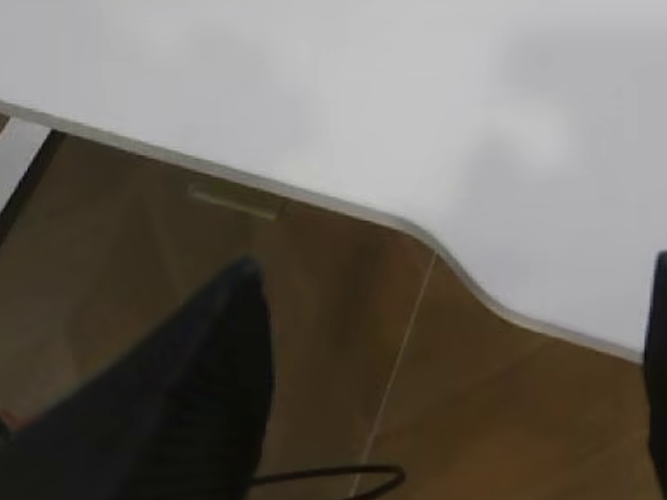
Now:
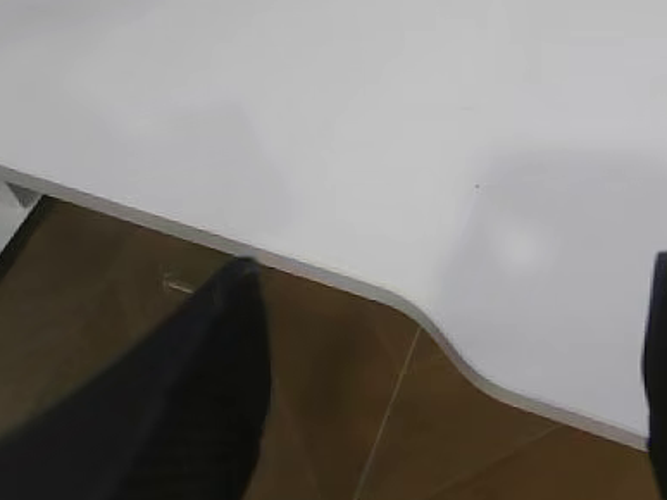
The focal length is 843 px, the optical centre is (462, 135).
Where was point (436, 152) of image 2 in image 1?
[447, 69]
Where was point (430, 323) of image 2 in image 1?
[444, 249]
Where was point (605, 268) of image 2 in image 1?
[628, 187]
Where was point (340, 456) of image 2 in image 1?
[370, 357]
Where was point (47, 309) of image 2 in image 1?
[76, 224]
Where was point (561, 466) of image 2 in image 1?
[587, 363]
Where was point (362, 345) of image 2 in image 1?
[388, 251]
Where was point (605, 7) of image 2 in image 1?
out of view
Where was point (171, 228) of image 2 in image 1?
[173, 157]
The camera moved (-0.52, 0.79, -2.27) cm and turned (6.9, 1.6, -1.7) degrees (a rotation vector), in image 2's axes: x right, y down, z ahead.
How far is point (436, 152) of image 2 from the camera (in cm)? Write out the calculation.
Match in image 1: (447, 69)
Lens distortion: small
With the camera's turn undone = (447, 69) rotated by (-6.9, -1.6, 1.7) degrees = (424, 170)
Disparity in y = 170 − 152 = 18 px
Pixels from centre = 170 − 135 = 35 px
Depth = (focal length × move down − pixels from centre × move ahead) / disparity = (843 × 0.79 − 35 × (-2.27)) / 18 = (665.97 − (-79.45)) / 18 = 745.42 / 18 = 41.4 cm
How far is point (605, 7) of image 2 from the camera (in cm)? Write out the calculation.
Match in image 1: out of view, so can't triangulate
Depth by eye ≈ 47.0 cm
